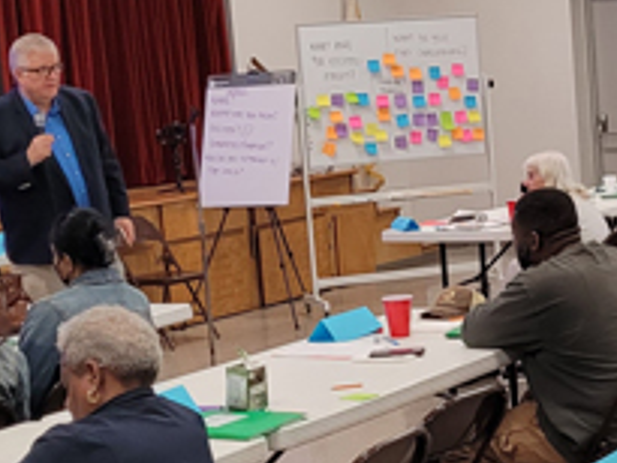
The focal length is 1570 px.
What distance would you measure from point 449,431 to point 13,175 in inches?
120

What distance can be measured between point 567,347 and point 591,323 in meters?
0.10

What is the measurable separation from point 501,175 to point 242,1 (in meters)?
3.06

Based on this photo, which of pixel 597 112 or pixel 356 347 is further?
pixel 597 112

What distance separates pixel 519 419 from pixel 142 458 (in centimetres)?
181

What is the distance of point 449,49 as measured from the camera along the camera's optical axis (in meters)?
9.60

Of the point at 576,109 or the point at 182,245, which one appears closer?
the point at 182,245

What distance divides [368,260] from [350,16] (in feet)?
7.05

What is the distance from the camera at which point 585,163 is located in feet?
43.3

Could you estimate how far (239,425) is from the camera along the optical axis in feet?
12.6

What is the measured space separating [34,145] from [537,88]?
24.9ft

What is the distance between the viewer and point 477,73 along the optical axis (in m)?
9.66

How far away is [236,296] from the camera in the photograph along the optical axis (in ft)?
34.4

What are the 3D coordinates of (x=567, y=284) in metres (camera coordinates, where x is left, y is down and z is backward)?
(-0.72, 0.14, -4.32)

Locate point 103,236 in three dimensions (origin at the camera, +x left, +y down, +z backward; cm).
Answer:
(58, 2, -466)

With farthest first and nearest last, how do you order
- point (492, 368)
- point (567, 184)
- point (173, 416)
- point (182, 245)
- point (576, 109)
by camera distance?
1. point (576, 109)
2. point (182, 245)
3. point (567, 184)
4. point (492, 368)
5. point (173, 416)

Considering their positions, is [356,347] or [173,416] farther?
[356,347]

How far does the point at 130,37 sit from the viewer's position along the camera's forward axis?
10.6m

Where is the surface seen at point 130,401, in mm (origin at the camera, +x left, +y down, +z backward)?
(329, 320, -3003)

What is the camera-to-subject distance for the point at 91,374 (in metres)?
3.02

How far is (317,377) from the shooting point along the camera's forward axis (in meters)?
4.47

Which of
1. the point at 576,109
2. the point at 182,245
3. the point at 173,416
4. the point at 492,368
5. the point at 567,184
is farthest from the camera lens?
the point at 576,109

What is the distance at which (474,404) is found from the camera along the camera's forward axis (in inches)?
152
